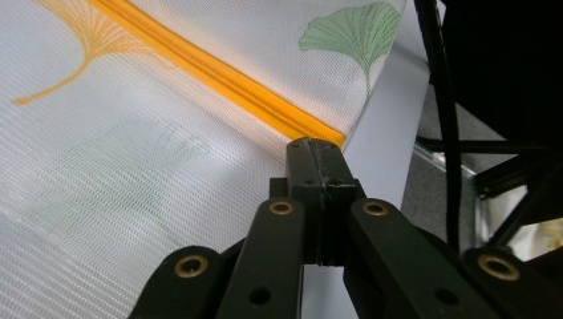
How far away from the viewer does the surface at column 522, row 170 sit?

96 centimeters

How far away from the viewer does the surface at column 518, row 173 sit?

98 centimeters

How far away from the viewer does the surface at column 513, row 144 sit?

93 centimeters

How far away from the viewer does the surface at column 481, row 160 sit?

112 centimeters

How far away from the viewer does the surface at column 506, row 169 sit?

101 centimeters

How far away from the viewer does the surface at column 533, row 169 sit?

94 centimeters

Find the distance between the surface at column 438, row 174 and the camera.

100 centimeters

How far off is the surface at column 506, row 169 from the surface at column 438, row 174?

25 centimeters

